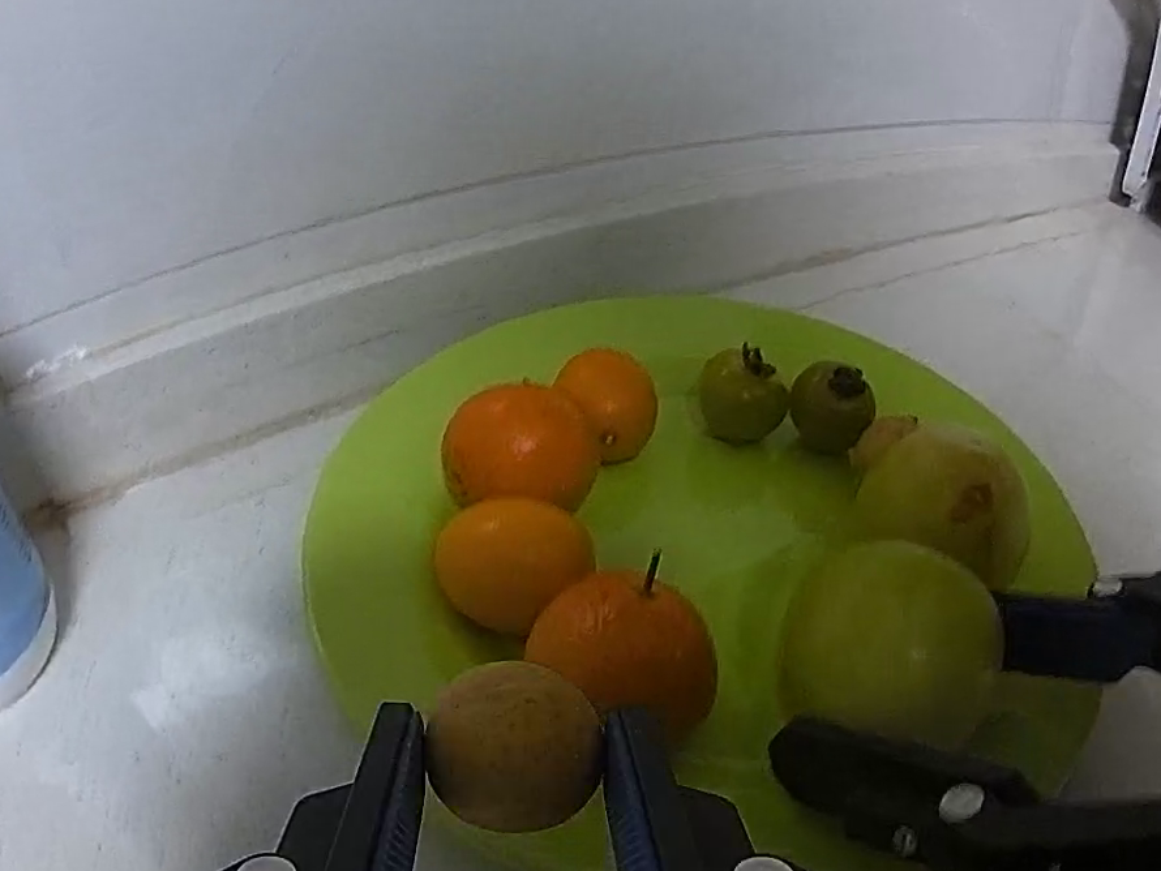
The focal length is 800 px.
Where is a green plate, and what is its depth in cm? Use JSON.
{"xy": [742, 523], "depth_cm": 22.2}
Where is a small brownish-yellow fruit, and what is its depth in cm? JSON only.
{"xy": [510, 729], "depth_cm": 11.3}
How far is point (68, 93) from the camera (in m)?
0.178
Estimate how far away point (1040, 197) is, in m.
0.413
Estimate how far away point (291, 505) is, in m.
0.242
